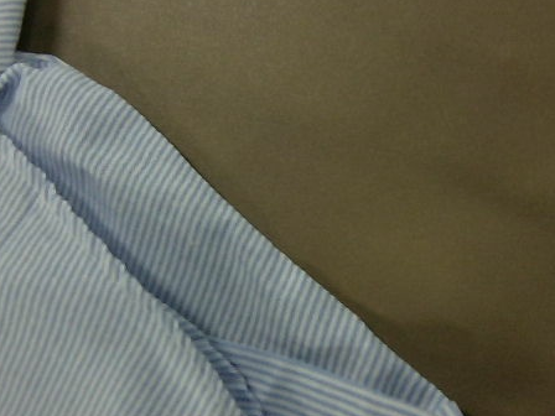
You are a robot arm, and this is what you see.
range to the surface at [283, 213]: 6.7 inches
sensor-to-surface at [73, 341] distance: 6.6 inches
true distance the surface at [283, 213] to the surface at [133, 365]: 2.4 inches
the surface at [380, 166] distance from the surface at [336, 412]: 2.7 inches
depth reading for the surface at [380, 166]: 6.4 inches
